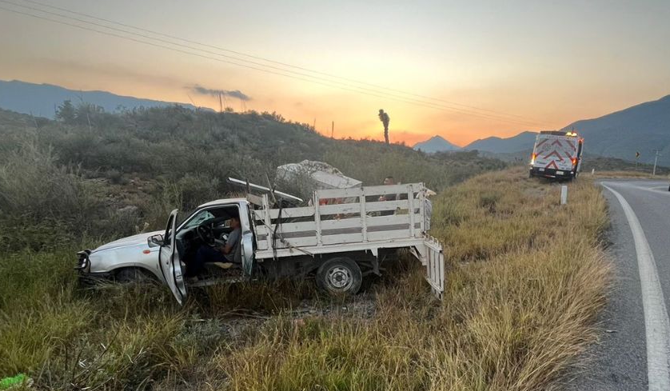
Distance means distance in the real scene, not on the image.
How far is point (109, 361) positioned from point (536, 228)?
7.54 meters

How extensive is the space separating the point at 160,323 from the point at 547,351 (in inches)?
157

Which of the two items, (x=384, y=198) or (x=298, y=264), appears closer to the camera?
(x=298, y=264)

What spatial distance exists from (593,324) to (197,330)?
13.6 feet

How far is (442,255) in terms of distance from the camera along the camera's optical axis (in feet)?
14.1

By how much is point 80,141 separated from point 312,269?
13.6m

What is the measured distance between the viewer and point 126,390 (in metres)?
3.33

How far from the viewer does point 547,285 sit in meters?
3.84

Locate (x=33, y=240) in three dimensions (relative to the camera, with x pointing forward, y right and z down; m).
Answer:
(7.47, -5.70, 0.90)

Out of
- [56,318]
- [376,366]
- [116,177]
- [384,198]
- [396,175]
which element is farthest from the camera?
[396,175]

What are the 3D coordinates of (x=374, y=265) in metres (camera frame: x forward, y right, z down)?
(5.65, 0.64, 1.10)

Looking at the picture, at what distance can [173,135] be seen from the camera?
75.7ft

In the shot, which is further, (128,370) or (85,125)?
(85,125)

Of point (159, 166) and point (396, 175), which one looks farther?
point (396, 175)

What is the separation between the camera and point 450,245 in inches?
278

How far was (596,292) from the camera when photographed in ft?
12.3

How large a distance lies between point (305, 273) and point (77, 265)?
132 inches

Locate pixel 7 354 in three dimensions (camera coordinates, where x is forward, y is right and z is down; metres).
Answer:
(3.53, -2.99, 1.48)

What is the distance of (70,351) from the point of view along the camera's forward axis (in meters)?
3.68

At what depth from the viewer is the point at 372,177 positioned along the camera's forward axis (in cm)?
1947

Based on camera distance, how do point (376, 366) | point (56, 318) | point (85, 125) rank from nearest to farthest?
point (376, 366)
point (56, 318)
point (85, 125)

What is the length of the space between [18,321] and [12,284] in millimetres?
1396

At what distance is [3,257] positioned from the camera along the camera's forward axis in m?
6.28
